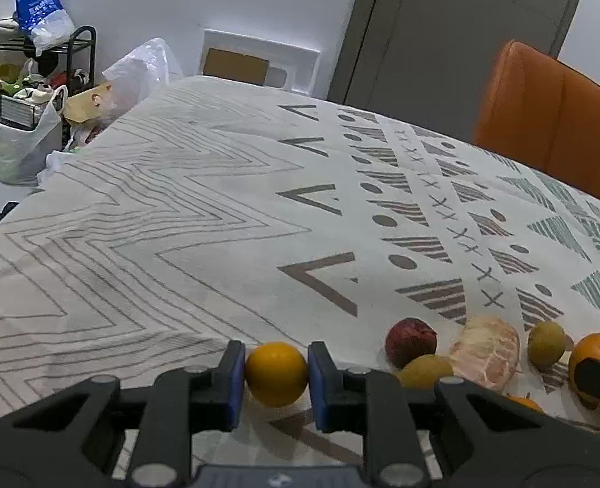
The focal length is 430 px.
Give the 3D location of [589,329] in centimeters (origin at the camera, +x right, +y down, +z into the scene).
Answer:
(21.7, 6.2, 25.7)

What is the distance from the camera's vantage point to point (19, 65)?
140.6 cm

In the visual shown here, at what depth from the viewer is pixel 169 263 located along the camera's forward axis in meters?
0.206

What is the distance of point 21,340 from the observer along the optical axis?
0.481 feet

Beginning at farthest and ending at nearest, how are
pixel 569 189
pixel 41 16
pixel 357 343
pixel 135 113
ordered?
pixel 41 16
pixel 569 189
pixel 135 113
pixel 357 343

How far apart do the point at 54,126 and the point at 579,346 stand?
62.34 inches

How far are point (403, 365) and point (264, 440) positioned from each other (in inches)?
3.10

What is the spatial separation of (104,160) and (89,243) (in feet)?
0.292

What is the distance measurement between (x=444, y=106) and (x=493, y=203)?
1.425m

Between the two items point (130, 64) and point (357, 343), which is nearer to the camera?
point (357, 343)

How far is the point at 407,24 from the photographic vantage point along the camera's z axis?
4.694 ft

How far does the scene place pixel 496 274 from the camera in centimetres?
26.5

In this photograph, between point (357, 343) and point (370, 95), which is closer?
point (357, 343)

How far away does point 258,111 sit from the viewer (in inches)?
15.43

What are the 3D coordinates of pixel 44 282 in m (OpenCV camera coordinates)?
(-0.121, 0.018, 0.173)

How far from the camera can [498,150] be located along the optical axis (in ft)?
2.136

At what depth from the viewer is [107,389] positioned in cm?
8.5

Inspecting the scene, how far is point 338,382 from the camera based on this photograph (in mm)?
107

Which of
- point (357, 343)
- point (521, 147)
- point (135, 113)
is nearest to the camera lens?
point (357, 343)

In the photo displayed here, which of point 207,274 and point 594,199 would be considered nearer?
point 207,274

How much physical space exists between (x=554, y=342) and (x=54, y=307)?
265mm

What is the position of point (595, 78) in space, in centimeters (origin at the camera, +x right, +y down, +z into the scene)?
(110.4, -61.2, 119.6)

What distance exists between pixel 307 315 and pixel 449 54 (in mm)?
1621
